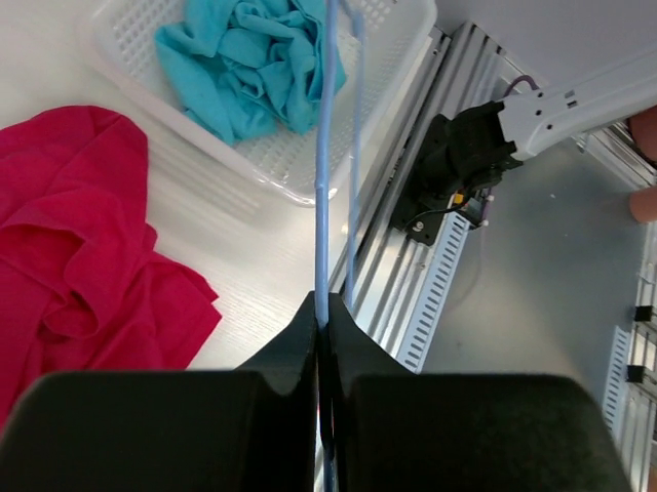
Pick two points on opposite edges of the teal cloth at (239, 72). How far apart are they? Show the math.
Actual span ≈ 16.4 cm
Edges: (165, 72), (322, 72)
Apparent span = 322 − 165 = 157 px
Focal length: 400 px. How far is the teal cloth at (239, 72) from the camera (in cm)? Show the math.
Depth = focal length × actual span / apparent span = 400 × 16.4 / 157 = 41.8 cm
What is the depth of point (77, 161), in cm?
37.2
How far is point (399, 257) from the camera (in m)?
0.53
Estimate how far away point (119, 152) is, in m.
0.40
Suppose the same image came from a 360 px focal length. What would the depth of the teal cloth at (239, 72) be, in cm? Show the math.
Depth = focal length × actual span / apparent span = 360 × 16.4 / 157 = 37.6 cm
